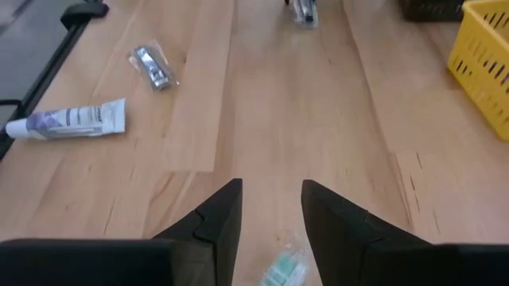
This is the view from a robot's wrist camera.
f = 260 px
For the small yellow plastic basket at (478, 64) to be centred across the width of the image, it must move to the left.
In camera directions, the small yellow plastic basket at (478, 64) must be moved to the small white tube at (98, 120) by 0.316 m left, 0.042 m down and 0.026 m forward.
